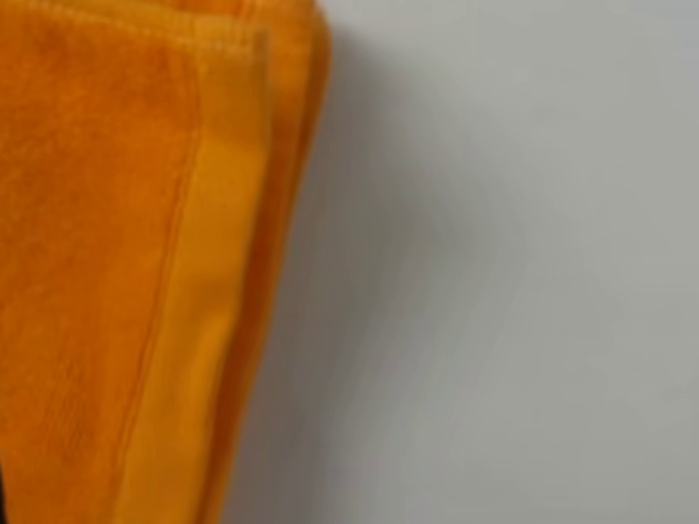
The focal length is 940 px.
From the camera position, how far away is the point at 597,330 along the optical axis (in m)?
0.278

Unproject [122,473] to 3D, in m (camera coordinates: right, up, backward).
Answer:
(-0.050, -0.046, -0.208)

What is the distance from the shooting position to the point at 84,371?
0.687 feet

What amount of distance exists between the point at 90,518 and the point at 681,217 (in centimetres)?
18.6

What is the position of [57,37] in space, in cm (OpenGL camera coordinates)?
(-6.4, 4.9, -20.6)

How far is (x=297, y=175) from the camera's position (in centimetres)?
23.7

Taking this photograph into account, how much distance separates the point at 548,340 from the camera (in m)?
0.273

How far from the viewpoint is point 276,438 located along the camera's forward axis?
0.244m

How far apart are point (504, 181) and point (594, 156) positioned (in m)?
0.029

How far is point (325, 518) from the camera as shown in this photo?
25.1 centimetres

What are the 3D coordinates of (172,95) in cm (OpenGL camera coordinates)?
(-3.9, 3.7, -20.6)

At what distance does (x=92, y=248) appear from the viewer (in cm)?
21.1

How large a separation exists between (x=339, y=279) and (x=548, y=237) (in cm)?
6.6

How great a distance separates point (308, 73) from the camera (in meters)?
0.232

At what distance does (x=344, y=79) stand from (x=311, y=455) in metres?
0.100

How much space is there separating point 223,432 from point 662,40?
6.63 inches

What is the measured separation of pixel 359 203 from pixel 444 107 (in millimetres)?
38

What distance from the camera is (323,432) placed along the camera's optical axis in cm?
24.9
